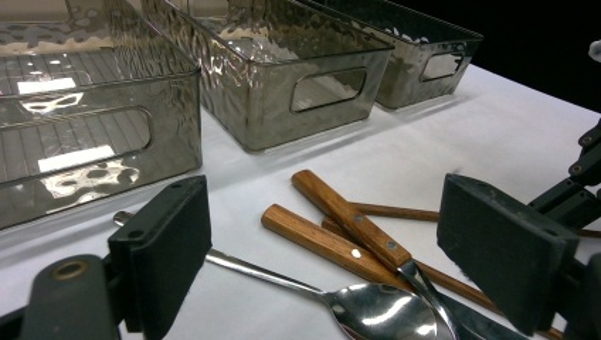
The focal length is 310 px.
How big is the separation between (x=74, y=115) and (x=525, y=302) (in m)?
0.192

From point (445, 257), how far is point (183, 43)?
0.283 meters

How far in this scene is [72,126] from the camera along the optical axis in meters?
0.218

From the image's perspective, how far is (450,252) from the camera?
0.094 metres

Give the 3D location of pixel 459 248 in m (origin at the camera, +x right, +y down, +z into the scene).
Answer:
(0.047, 0.023, 0.089)

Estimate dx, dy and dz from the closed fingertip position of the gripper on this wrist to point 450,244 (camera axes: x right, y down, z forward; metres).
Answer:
(0.036, 0.015, -0.020)

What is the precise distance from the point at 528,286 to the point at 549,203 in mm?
194

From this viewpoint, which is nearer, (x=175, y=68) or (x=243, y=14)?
(x=175, y=68)

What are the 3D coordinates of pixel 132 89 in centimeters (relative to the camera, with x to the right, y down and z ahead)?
(-8.9, -4.3, 16.2)

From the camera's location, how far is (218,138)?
26.3 centimetres

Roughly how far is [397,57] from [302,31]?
0.136m

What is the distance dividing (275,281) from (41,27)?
0.367 meters

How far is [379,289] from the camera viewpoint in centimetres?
16.2

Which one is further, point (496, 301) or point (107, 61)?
point (107, 61)

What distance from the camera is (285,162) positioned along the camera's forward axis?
9.92 inches

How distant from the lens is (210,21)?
42.3cm

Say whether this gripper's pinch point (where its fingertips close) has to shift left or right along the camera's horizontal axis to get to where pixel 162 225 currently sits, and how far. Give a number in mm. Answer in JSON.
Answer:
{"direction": "left", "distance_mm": 41}

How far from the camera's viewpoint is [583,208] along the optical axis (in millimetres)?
200

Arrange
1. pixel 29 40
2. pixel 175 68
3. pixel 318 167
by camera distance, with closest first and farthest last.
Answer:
pixel 175 68
pixel 318 167
pixel 29 40

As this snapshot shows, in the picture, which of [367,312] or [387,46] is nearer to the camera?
[367,312]

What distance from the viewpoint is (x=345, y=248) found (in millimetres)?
180

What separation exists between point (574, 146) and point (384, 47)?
0.864 ft

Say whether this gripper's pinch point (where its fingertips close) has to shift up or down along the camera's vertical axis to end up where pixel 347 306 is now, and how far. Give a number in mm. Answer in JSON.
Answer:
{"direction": "down", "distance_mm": 63}

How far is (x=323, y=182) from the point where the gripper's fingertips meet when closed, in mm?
108

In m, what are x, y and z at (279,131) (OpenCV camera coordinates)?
(-0.017, -0.032, 0.253)

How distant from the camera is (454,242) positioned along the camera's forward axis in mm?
91

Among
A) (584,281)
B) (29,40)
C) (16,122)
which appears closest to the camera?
(584,281)
